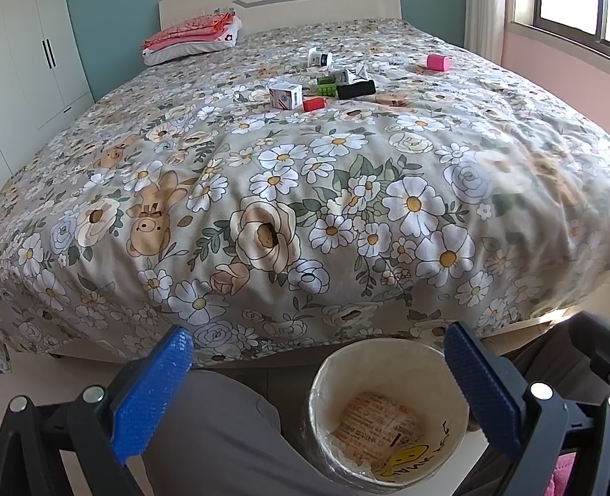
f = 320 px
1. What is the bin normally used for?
It is normally used for holding rubbish until it is thrown out.
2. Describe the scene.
A bedroom has a large bed with a floral cover, and some small boxes and colourful objects are scattered on it. Folded bedding sits near the headboard, and an open bin stands on the floor at the foot of the bed. Two blue-padded grippers and a person's legs in grey trousers are visible in the foreground.
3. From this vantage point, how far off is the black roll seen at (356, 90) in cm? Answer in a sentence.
Seen from the camera, the black roll seen at (356, 90) lies at a depth of 62.3 centimeters.
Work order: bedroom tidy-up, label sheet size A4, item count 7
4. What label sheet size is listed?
The listed label sheet size is A4.
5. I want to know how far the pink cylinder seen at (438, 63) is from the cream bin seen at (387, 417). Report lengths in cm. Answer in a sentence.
The distance of the pink cylinder seen at (438, 63) from the cream bin seen at (387, 417) is about 96.8 centimeters.
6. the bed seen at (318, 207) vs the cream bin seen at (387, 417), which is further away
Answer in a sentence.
Comparing the bed seen at (318, 207) with the cream bin seen at (387, 417), the object at greater depth is the cream bin.
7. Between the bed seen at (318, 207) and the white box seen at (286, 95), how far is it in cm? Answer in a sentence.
The white box seen at (286, 95) and the bed seen at (318, 207) are 34.8 centimeters apart.
